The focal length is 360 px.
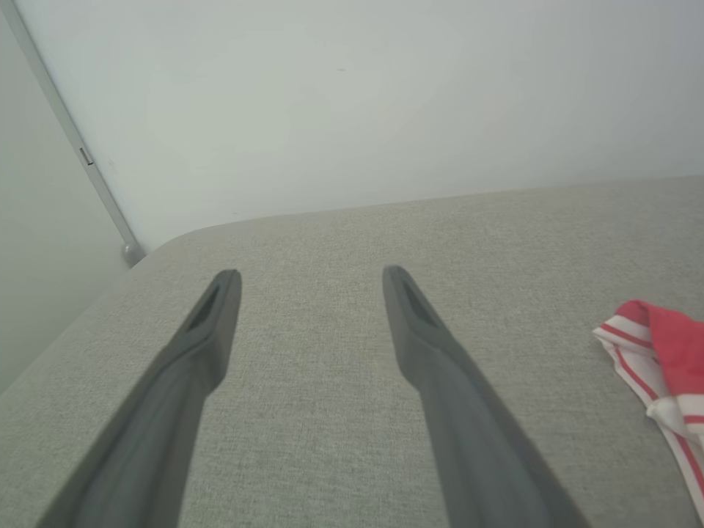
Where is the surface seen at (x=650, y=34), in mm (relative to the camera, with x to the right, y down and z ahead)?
(419, -323, 493)

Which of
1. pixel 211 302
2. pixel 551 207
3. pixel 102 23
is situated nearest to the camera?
pixel 211 302

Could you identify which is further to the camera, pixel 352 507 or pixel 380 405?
pixel 380 405

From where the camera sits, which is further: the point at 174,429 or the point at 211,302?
the point at 211,302

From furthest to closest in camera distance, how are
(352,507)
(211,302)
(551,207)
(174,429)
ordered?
(551,207), (352,507), (211,302), (174,429)

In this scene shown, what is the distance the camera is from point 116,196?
77.0 centimetres

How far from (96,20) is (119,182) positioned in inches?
12.35

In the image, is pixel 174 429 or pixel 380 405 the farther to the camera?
pixel 380 405

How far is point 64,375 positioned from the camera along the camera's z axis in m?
0.301

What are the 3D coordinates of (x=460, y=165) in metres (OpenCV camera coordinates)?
(0.191, -0.174, 0.634)

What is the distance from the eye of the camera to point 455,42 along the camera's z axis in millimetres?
530

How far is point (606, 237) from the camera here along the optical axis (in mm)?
326

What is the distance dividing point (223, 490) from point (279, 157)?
57.8 cm

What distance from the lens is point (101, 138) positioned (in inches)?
27.25

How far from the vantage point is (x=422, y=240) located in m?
0.376

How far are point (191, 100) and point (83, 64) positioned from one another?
220mm

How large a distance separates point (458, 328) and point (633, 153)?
54.5 centimetres

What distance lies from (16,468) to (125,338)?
12.3 centimetres

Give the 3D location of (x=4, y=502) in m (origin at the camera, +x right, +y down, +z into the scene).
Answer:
(-0.225, 0.156, 0.210)

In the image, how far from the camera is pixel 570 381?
0.717 feet

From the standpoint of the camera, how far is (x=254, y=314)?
12.49 inches

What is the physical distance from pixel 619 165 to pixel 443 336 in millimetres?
691

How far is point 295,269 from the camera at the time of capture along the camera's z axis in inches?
14.49
